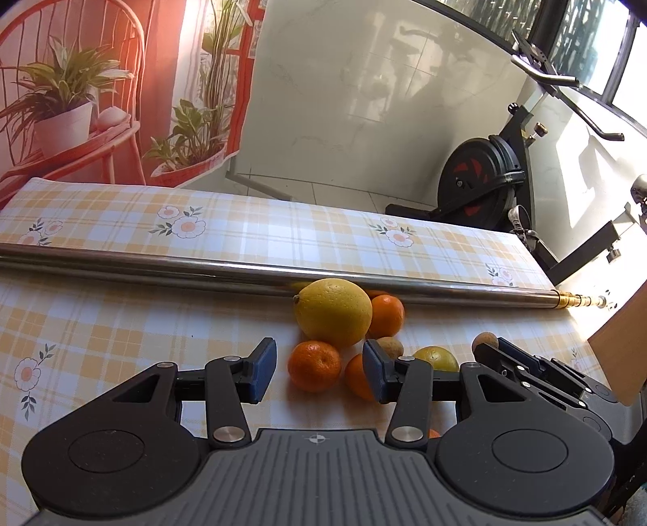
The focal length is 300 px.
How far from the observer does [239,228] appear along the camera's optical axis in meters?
0.33

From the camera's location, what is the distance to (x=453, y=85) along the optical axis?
1.09m

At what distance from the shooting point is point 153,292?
24.0cm

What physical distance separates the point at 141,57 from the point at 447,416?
81.2 cm

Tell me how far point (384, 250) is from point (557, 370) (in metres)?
0.24

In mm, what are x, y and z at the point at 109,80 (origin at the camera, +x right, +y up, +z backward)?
(-428, 398, -412)

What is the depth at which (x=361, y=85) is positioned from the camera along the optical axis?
1.08 meters

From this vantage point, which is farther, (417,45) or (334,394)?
(417,45)

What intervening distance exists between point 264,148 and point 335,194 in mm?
393

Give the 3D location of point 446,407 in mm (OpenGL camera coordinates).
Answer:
(113, -117, -230)

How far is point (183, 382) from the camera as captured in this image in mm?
87

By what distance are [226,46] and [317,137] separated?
2.033ft

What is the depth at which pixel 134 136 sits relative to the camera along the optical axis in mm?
576

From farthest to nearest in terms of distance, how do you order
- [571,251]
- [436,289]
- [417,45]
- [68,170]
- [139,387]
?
1. [417,45]
2. [571,251]
3. [68,170]
4. [436,289]
5. [139,387]

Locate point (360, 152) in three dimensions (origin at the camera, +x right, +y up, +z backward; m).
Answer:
(0.200, 0.562, -1.314)

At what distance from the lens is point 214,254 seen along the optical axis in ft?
0.96

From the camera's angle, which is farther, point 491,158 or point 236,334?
point 491,158

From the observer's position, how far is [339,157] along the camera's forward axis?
1.32 meters

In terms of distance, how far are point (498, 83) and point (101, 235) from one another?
1611mm

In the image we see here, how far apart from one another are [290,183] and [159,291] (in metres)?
1.18

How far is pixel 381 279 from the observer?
28.2 cm

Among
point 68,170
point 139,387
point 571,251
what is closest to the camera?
point 139,387
